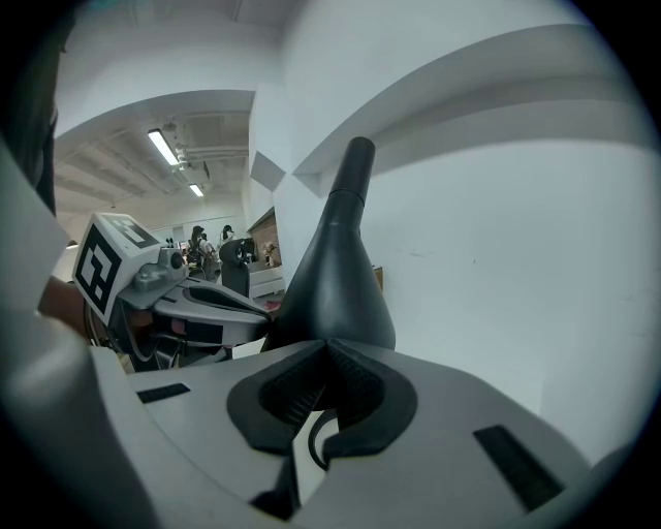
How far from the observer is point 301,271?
133 millimetres

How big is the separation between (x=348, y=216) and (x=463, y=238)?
1.237 ft

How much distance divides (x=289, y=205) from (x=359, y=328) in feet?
2.72

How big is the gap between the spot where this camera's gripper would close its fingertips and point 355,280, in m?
0.05

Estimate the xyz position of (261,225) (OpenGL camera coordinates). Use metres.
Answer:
(-1.331, 0.697, -2.856)

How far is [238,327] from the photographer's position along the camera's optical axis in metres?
0.12

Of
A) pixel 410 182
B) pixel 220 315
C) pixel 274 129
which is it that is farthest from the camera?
pixel 274 129

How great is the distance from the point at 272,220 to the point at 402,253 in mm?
1967

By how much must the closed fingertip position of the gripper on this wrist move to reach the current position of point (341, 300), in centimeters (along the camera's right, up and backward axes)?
(1.6, 2.3, -1.2)

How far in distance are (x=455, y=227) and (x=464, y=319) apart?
26.2 cm

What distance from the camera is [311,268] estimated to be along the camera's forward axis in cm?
12.9

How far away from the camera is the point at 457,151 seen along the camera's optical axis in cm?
28.0

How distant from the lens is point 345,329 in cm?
11.4

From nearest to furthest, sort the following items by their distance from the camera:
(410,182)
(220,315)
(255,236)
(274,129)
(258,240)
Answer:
(220,315), (410,182), (274,129), (258,240), (255,236)

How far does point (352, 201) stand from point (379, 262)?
0.49 meters

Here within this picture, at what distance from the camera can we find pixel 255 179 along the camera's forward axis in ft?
3.23

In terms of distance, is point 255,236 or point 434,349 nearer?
point 434,349

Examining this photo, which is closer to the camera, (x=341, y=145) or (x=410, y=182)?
(x=410, y=182)

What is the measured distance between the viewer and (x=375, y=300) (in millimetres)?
125

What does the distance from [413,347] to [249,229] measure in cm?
504.1

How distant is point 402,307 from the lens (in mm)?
538

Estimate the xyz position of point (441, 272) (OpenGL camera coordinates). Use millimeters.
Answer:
(324, -31, -398)

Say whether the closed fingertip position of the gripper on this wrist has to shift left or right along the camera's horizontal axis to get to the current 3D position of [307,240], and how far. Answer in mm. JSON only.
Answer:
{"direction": "left", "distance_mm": 123}

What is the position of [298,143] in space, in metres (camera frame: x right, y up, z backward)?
(-0.148, 0.565, -0.632)

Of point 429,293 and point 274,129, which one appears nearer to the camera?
point 429,293

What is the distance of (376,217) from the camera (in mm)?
568

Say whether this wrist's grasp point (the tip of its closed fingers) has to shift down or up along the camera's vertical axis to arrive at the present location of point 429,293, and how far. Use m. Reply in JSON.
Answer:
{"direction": "down", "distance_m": 0.050}
